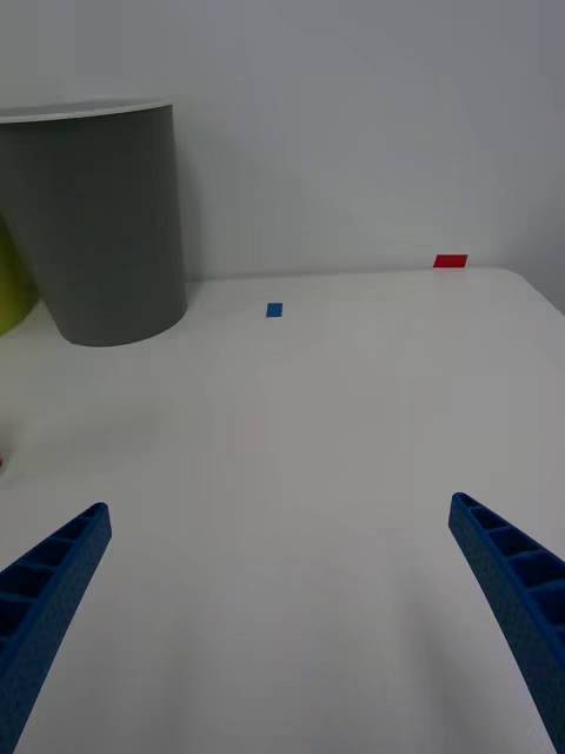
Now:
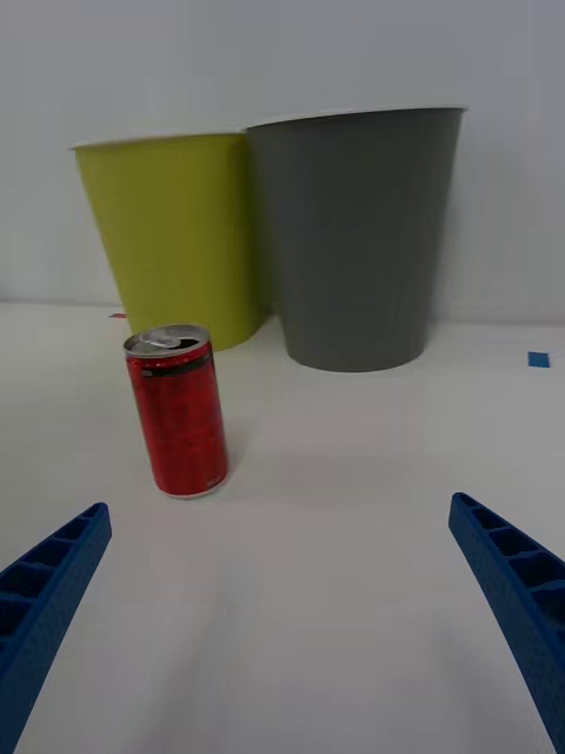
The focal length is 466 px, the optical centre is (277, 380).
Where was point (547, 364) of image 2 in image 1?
[280, 313]
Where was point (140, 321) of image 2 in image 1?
out of view
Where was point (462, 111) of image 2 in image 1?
[170, 107]
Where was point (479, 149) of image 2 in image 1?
[204, 127]
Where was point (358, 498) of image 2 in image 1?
[119, 459]
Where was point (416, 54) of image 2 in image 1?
[129, 34]
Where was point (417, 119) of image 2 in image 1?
[123, 122]
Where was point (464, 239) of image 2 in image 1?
[208, 207]
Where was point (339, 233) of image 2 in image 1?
[77, 226]
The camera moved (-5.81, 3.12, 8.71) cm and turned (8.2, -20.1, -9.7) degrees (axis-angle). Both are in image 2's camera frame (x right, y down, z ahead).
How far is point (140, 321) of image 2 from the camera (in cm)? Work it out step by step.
Same point in image 1: out of view, so can't triangulate
Estimated depth ~ 53.5 cm
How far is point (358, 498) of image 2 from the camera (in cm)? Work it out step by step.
Same point in image 1: (119, 459)
Lens distortion: small
With the camera's turn undone = (119, 459) rotated by (-8.2, 20.1, 9.7) degrees = (269, 510)
Shift in x = 269 - 358 = -89 px
Pixels from centre = 269 - 277 = -8 px
Depth = (focal length * move right - pixels from centre * move ahead) / shift = (466 * (-5.81) - (-8) * 8.71) / (-89) = (-2707.46 - (-69.68)) / (-89) = -2637.78 / (-89) = 29.6 cm
